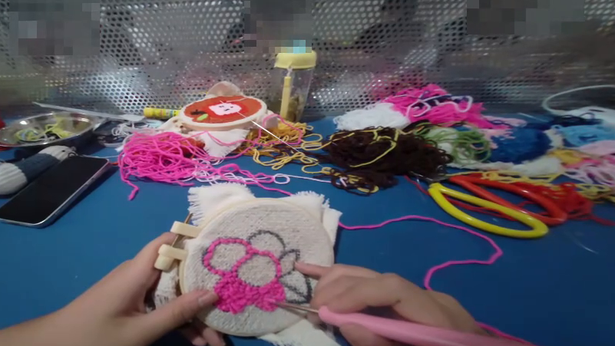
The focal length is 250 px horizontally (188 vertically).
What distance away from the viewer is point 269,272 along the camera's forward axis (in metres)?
0.175

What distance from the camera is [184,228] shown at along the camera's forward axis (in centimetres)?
14.0

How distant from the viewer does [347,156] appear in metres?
0.404

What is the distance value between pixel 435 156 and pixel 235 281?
334 mm

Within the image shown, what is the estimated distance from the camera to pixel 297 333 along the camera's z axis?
0.558 feet

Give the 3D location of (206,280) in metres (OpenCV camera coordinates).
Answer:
(-0.062, 0.092, 0.143)

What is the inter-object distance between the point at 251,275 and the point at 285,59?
0.435m

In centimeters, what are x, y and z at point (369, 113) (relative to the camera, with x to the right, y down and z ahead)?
(10.5, -14.7, 54.6)

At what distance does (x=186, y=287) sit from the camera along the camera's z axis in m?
0.134

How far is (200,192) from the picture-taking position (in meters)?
0.188

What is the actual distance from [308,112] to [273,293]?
0.505 metres

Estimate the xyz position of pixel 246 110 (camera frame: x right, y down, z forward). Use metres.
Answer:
(-0.104, -0.145, 0.432)

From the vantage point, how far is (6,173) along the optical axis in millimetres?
213

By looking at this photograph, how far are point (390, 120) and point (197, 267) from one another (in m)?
0.467

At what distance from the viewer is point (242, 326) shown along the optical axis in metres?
0.153

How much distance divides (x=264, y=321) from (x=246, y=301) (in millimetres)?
25

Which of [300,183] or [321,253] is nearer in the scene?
[321,253]

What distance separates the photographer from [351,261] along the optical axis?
0.825 feet

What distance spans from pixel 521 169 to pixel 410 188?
16.6cm
